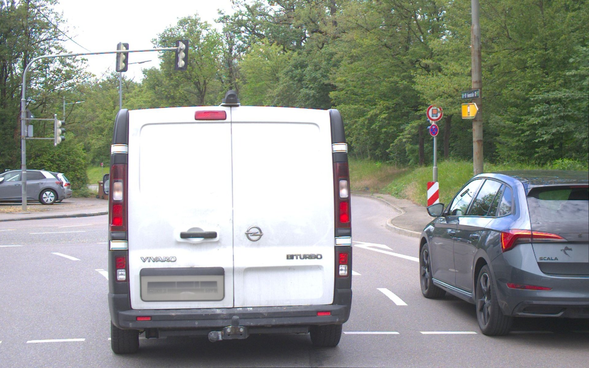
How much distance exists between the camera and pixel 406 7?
2180 inches

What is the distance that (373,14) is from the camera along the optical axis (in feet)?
191

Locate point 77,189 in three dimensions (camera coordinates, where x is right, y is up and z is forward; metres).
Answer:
(-9.96, -0.42, 48.60)

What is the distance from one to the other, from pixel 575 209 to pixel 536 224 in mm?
332

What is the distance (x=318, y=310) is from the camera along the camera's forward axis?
7.48 metres

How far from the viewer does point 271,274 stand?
7.44 metres

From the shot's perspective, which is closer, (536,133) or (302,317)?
(302,317)

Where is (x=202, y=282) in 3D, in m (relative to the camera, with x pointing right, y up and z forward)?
(-0.63, -0.71, 7.37)

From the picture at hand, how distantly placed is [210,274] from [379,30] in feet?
162

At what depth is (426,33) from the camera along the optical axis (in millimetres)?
56350

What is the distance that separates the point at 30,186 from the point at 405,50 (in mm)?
22580

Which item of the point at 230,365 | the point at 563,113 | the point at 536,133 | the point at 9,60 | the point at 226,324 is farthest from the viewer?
the point at 9,60

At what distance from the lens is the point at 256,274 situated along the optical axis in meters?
7.42

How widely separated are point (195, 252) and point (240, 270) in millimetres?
345

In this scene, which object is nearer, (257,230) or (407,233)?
(257,230)

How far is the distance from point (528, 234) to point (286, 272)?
2.24 meters

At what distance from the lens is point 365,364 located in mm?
7876

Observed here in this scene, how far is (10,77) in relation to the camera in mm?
56759

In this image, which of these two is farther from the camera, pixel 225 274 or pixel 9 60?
pixel 9 60

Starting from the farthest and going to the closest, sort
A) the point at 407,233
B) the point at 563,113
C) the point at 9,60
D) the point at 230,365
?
the point at 9,60 > the point at 563,113 > the point at 407,233 > the point at 230,365

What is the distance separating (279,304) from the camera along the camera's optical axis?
24.5 ft

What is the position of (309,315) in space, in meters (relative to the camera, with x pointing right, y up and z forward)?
(0.12, -0.96, 7.53)

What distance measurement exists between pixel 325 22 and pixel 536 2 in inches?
1548
